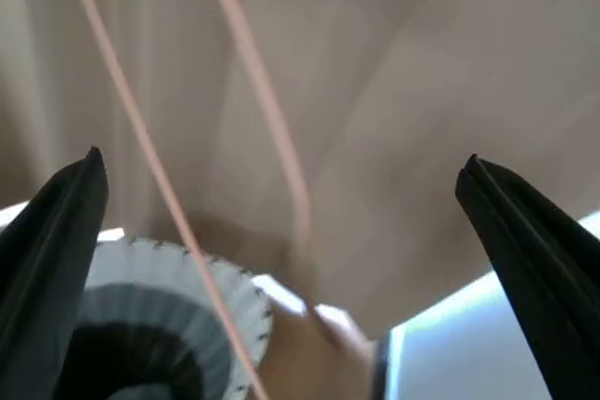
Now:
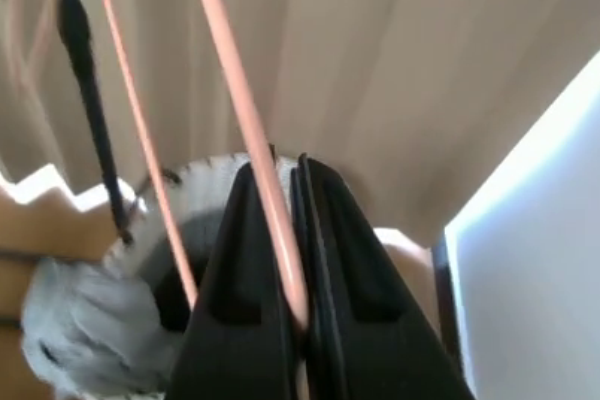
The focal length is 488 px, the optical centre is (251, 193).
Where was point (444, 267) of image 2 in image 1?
[384, 367]
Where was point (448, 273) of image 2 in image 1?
[385, 378]
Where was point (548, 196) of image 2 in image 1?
[509, 347]
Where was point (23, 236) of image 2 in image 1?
out of view
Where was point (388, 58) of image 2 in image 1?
[344, 159]
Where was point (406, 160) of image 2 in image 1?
[357, 258]
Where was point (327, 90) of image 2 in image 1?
[267, 176]
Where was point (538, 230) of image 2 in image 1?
[489, 381]
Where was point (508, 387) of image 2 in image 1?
out of view
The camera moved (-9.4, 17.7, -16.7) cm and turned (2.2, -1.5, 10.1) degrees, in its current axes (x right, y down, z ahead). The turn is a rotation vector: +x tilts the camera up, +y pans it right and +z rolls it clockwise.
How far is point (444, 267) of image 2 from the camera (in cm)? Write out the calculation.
Same point in image 1: (384, 367)
Lens distortion: small
Corrected for the turn = (384, 367) rotated by (-2.2, 1.5, -10.1) degrees = (431, 362)
Parallax in y = 362 - 267 = 95 px
Pixels from centre = 362 - 193 = 169 px
Depth = (focal length * move down - pixels from centre * move ahead) / parallax = (488 * 17.7 - 169 * (-16.7)) / 95 = (8637.6 - (-2822.3)) / 95 = 11459.9 / 95 = 120.6 cm
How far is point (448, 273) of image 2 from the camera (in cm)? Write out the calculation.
Same point in image 1: (385, 378)
Lens distortion: small
Corrected for the turn = (385, 378) rotated by (-2.2, 1.5, -10.1) degrees = (434, 373)
Parallax in y = 373 - 273 = 100 px
Pixels from centre = 373 - 193 = 180 px
Depth = (focal length * move down - pixels from centre * move ahead) / parallax = (488 * 17.7 - 180 * (-16.7)) / 100 = (8637.6 - (-3006)) / 100 = 11643.6 / 100 = 116.4 cm
